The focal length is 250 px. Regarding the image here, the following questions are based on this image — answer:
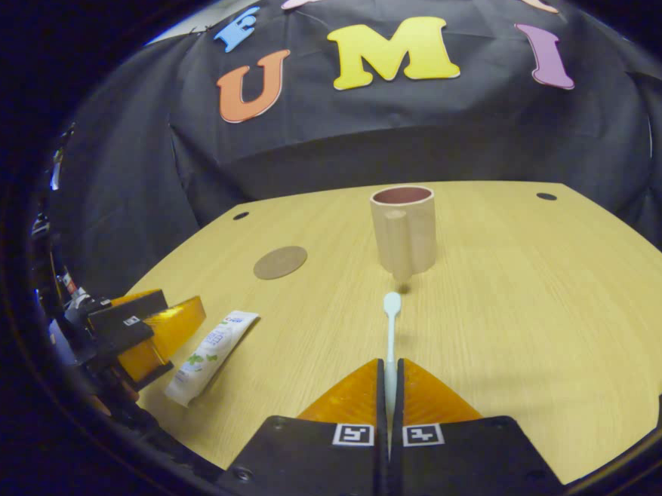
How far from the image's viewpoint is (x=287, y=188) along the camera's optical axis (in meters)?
0.739

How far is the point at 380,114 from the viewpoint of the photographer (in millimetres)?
538

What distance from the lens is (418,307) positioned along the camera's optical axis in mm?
231

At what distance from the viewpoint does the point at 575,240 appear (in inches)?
9.12

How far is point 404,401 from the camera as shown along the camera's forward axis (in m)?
0.085

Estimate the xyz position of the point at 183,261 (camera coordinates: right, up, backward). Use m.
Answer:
(-0.360, -0.031, -0.499)

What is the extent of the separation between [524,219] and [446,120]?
0.359 meters

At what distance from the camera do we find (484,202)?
0.414m

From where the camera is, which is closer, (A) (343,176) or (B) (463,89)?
(B) (463,89)

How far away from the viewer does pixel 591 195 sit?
1.256ft

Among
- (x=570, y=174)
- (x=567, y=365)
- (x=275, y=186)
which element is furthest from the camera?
(x=275, y=186)

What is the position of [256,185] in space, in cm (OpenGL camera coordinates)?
(-26.1, 23.4, -77.0)

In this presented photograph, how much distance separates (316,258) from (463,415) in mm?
316

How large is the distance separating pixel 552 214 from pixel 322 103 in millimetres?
650

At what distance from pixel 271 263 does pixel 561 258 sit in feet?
1.428

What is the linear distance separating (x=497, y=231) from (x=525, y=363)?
0.253m

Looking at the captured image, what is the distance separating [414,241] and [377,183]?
17.03 inches

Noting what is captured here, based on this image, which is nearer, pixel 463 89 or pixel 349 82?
pixel 463 89

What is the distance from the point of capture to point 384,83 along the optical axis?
490 mm

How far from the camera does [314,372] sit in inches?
7.64

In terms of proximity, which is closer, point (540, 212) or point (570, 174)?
point (540, 212)

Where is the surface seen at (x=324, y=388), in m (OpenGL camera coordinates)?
(-0.014, -0.134, -0.176)

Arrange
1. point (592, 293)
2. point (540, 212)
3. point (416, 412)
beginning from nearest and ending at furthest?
point (416, 412), point (592, 293), point (540, 212)
